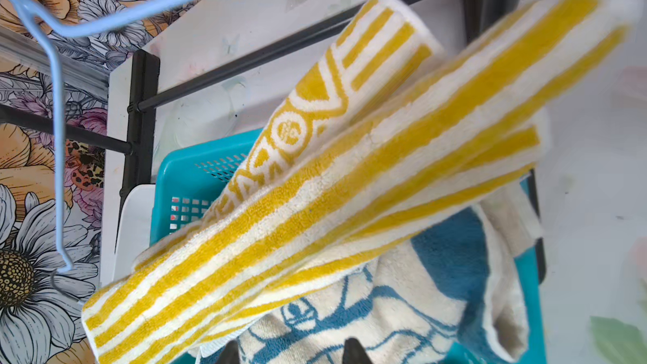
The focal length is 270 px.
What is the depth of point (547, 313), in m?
0.222
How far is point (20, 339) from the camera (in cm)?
52.2
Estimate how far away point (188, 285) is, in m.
0.208
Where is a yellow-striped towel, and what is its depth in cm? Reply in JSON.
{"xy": [445, 141], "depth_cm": 13.5}
